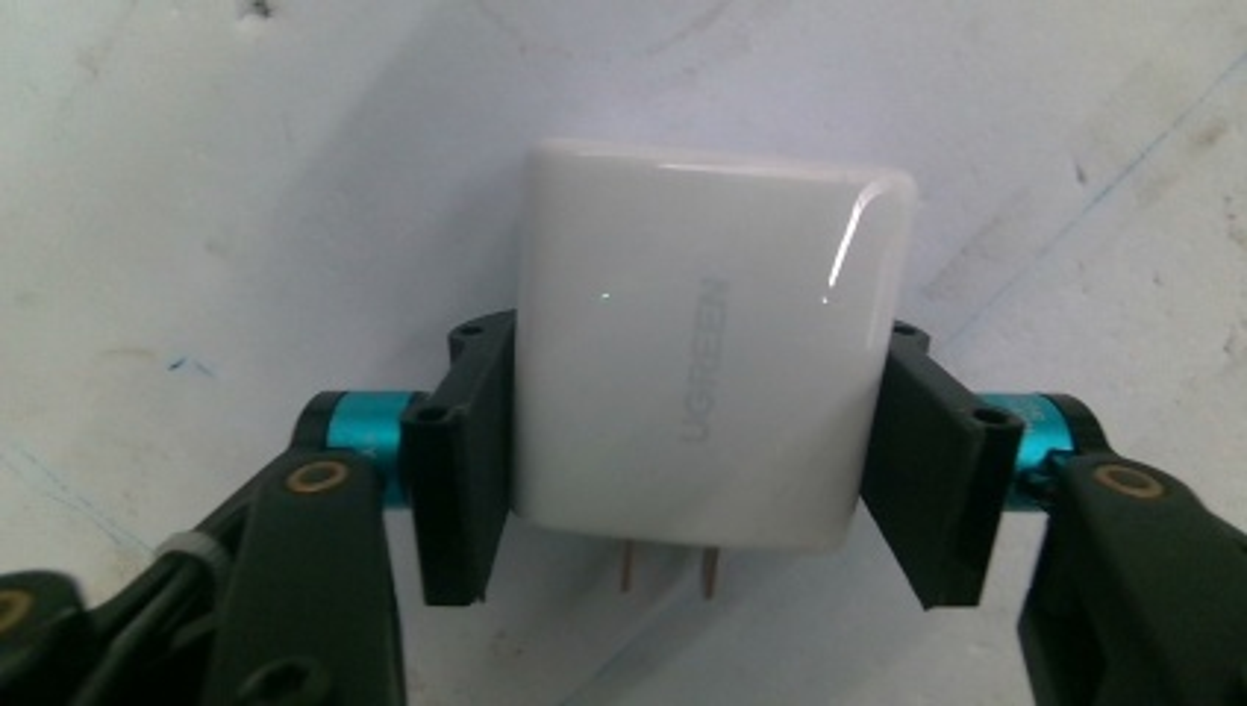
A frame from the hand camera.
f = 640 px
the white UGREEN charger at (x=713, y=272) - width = 1.7 inches
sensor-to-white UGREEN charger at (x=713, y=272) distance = 2.8 inches
